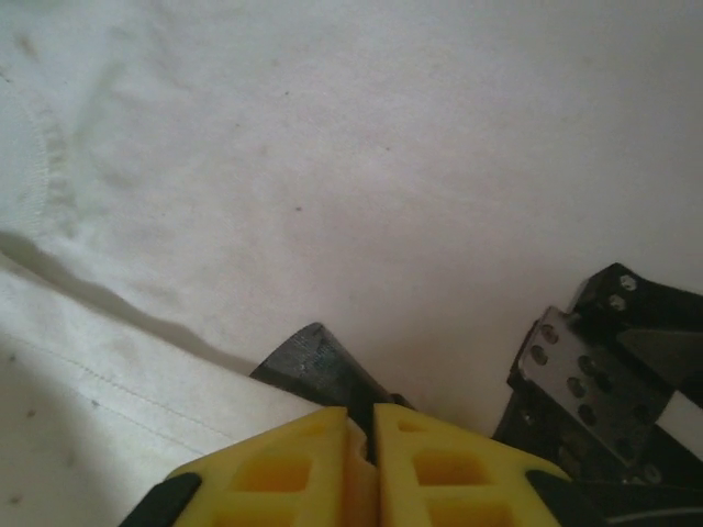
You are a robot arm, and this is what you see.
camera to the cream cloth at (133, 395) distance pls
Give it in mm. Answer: It's 111 mm away.
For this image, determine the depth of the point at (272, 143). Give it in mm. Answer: The depth is 117 mm.
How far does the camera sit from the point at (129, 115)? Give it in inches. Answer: It's about 5.1 in away.
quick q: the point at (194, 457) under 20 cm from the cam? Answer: Yes
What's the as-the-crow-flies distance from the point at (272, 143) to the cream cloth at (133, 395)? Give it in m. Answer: It comes to 0.075 m.
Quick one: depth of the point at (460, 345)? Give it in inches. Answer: Roughly 3.8 in from the viewpoint.
